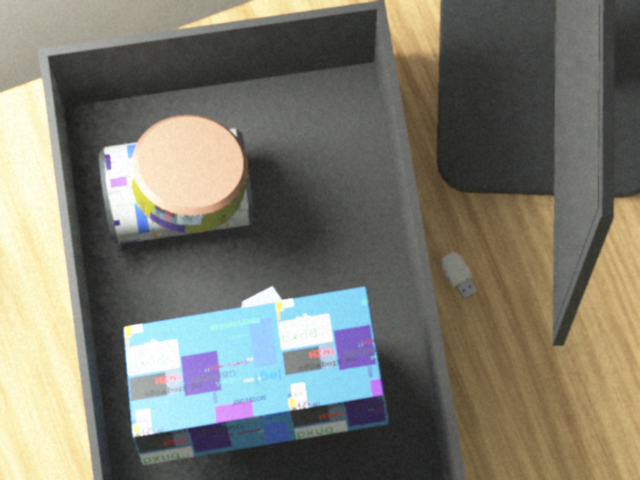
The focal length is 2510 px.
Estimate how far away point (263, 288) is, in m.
1.928
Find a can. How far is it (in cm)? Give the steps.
Position in the image: (189, 173)
Edge pixels: (189, 115), (189, 232)
Size in pixels = 232 − 115 = 117 px
Real size ≈ 8.8 cm
Depth = focal length × real size / size in pixels = 2510 × 8.8 / 117 = 188.8 cm
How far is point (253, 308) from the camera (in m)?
1.810
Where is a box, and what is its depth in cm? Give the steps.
Position in the image: (254, 376)
Edge pixels: (130, 396), (377, 355)
Size in pixels = √((377 − 130)² + (396 − 355)²) = 250 px
Real size ≈ 17.7 cm
Depth = focal length × real size / size in pixels = 2510 × 17.7 / 250 = 177.7 cm
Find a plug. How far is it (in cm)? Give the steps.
Position in the image: (458, 274)
Edge pixels: (447, 256), (470, 295)
Size in pixels = √((470 − 447)² + (295 − 256)²) = 45 px
Real size ≈ 3.6 cm
Depth = focal length × real size / size in pixels = 2510 × 3.6 / 45 = 200.8 cm
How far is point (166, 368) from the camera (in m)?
1.787
